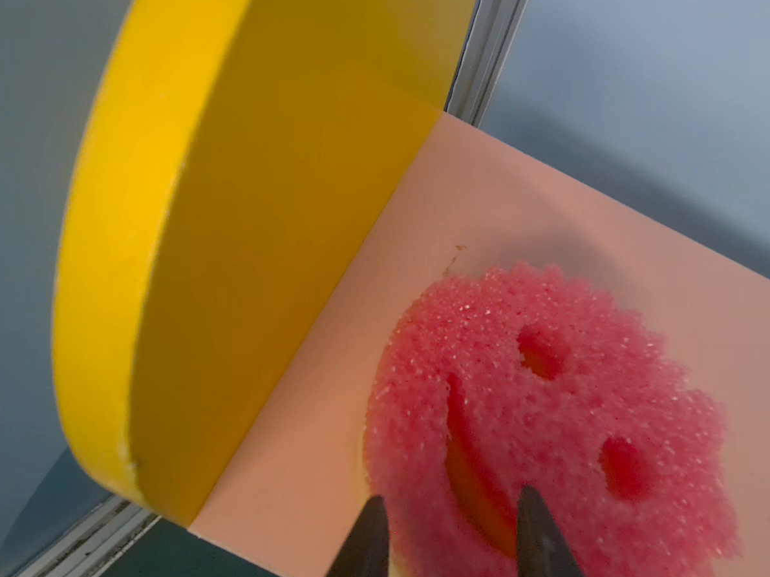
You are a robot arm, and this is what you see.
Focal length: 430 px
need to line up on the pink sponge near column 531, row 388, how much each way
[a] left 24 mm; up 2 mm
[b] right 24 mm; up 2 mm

[b]

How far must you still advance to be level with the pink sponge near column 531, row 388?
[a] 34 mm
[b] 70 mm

[a]

